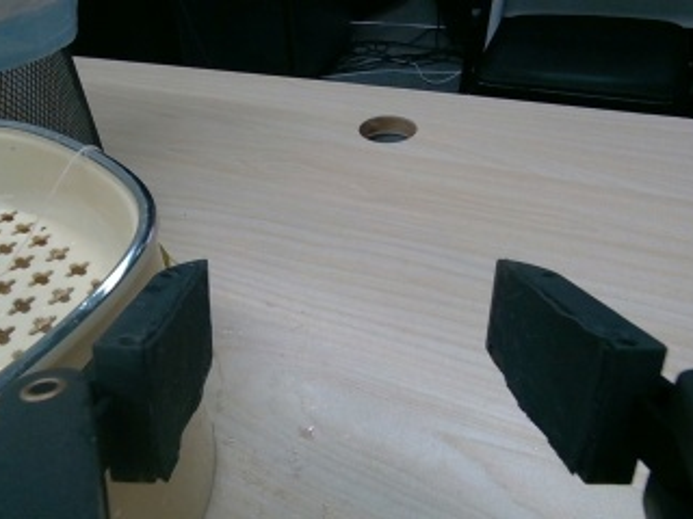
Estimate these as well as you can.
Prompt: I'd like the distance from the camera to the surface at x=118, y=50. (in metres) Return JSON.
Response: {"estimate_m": 1.431}

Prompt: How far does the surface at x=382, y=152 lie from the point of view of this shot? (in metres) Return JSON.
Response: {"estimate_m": 0.383}

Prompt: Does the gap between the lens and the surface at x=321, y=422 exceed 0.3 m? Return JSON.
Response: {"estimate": false}

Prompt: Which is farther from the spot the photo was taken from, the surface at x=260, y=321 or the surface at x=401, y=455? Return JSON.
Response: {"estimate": "surface at x=260, y=321"}

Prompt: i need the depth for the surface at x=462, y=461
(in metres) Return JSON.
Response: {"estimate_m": 0.200}

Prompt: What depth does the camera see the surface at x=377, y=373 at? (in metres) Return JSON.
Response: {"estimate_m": 0.232}

